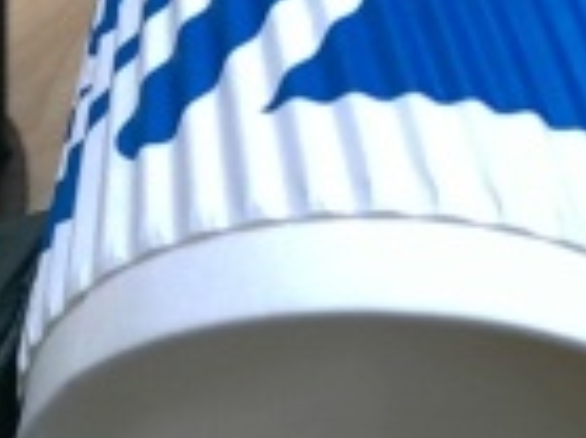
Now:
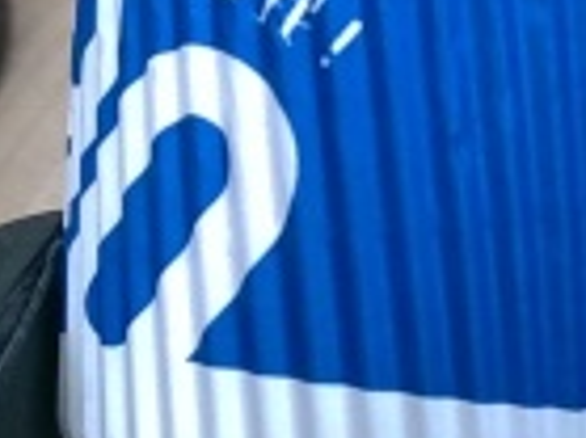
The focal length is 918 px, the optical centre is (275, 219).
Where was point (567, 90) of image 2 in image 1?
moved
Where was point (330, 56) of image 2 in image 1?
moved
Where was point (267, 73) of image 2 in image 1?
moved
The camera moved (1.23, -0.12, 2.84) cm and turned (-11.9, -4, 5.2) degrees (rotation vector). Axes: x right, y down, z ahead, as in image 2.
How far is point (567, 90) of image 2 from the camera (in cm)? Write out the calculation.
Match in image 1: it moved, so can't triangulate
Depth by eye ≈ 6.6 cm
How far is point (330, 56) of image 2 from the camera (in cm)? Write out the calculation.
Match in image 1: it moved, so can't triangulate
Depth by eye ≈ 6.6 cm
